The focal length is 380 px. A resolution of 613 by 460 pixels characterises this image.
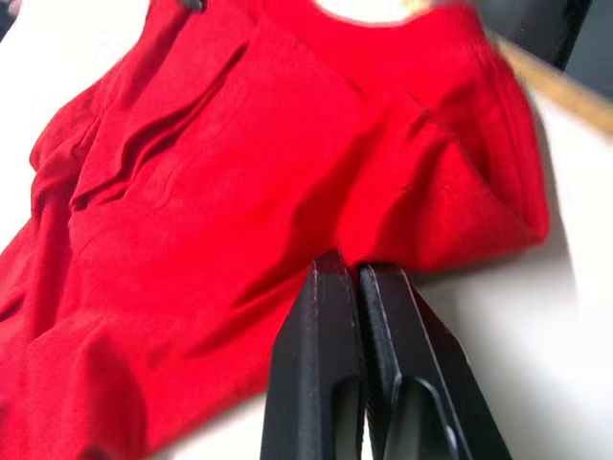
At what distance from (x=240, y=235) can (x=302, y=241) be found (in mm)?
30

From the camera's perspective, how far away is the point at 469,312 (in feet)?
0.301

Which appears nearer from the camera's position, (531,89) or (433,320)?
(433,320)

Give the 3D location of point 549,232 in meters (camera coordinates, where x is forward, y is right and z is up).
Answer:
(0.089, 0.058, -0.001)

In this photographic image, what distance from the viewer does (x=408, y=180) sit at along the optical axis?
82mm

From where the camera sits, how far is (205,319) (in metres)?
0.115

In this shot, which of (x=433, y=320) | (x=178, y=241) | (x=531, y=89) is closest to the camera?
(x=433, y=320)

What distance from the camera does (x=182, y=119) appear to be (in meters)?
0.183

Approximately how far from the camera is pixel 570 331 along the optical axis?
3.21 inches

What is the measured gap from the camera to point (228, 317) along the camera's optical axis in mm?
109

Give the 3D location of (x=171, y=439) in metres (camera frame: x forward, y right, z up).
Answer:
(0.119, -0.043, -0.067)

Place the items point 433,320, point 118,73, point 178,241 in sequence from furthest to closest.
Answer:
1. point 118,73
2. point 178,241
3. point 433,320

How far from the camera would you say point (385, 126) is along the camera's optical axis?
0.314ft

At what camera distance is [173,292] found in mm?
134

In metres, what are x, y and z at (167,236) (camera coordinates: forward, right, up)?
(0.153, -0.057, -0.003)

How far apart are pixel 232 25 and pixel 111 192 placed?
0.105m

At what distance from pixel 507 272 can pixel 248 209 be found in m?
0.079

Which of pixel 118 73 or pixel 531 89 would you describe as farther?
pixel 118 73

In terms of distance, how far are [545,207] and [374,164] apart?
0.131 ft

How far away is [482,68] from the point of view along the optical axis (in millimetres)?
94

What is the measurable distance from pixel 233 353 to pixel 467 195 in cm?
7.4

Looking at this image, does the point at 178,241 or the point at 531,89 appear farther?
the point at 178,241

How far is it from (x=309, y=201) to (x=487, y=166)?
44 mm
